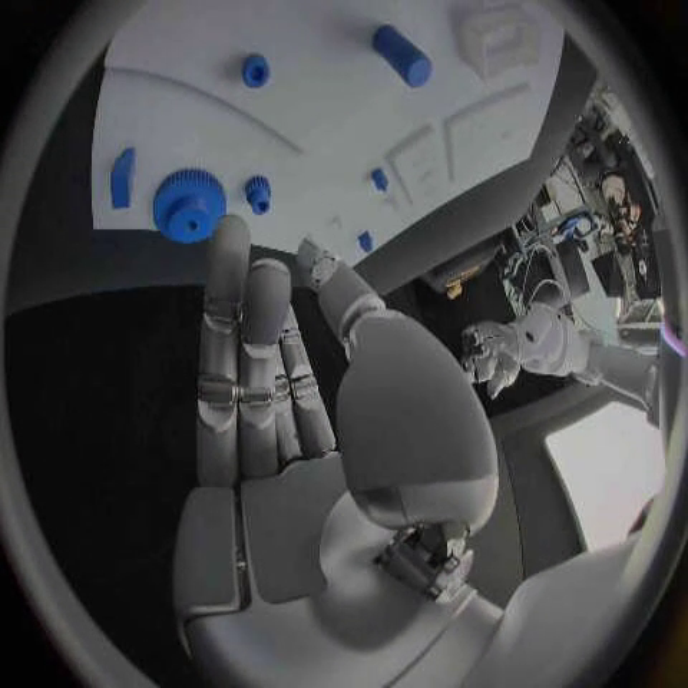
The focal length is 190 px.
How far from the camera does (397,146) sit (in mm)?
142

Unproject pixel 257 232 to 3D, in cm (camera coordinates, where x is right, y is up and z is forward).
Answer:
(-8.7, 9.7, 18.6)

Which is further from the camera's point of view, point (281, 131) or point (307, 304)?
point (307, 304)

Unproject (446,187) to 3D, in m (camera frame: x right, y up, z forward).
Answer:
(0.153, 0.178, 0.213)

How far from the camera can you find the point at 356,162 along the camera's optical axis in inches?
5.92

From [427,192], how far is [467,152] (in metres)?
0.071

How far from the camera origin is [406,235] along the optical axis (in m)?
0.347

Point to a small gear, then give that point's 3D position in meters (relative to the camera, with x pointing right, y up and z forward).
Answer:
[258,194], at (-0.061, 0.093, 0.125)

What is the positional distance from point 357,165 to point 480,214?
1.248 feet

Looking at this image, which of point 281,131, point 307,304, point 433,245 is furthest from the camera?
point 307,304

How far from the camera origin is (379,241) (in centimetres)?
31.5

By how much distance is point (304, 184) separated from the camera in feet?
0.507

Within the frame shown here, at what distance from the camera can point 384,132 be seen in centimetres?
12.5

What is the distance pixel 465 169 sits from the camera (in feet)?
0.604

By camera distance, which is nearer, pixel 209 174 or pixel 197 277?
pixel 209 174

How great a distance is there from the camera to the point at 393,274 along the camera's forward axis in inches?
21.72

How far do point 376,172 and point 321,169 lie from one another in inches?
2.29

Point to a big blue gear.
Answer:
[189,205]

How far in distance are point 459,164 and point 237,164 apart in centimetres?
24.7

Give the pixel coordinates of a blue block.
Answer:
[125, 175]
